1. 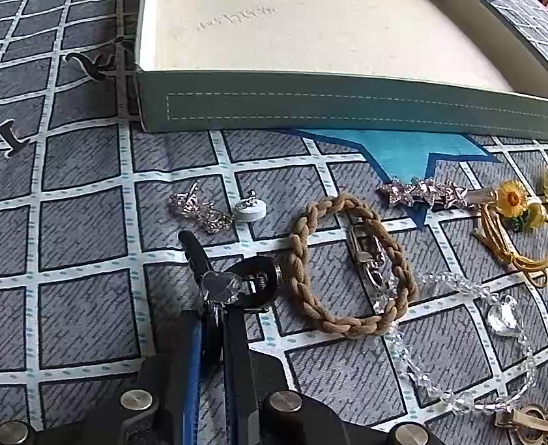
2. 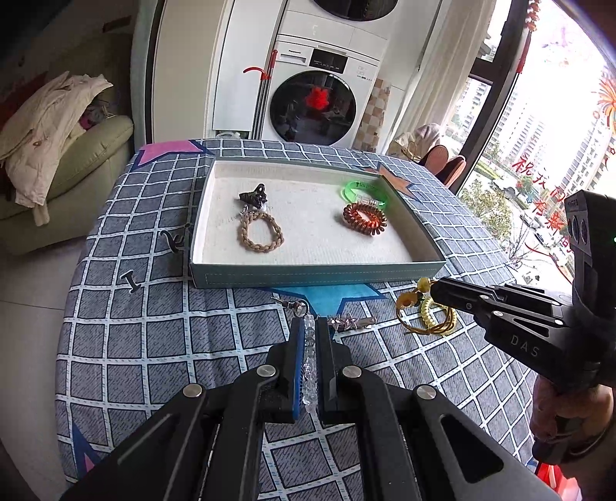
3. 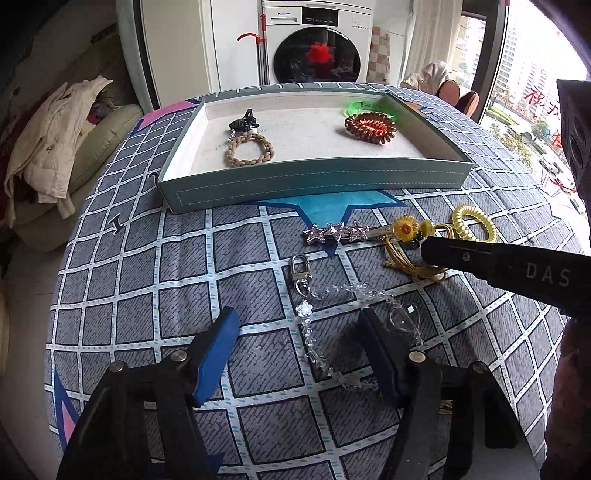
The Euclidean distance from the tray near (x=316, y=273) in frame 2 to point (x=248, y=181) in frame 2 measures 8.0in.
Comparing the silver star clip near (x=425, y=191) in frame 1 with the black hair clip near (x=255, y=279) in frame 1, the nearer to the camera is the black hair clip.
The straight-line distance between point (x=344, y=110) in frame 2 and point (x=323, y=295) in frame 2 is 52.0in.
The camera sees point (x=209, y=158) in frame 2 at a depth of 14.6in.
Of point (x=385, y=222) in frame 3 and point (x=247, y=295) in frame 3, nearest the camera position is point (x=247, y=295) in frame 3.
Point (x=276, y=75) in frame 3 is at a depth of 38.5in.
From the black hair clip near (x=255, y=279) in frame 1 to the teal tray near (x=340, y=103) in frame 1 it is 3.8in.
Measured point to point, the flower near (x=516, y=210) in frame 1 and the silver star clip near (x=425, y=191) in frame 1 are 2.2in apart.
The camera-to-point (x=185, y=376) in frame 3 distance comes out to 2.6in.
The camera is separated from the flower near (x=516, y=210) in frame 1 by 7.1in.
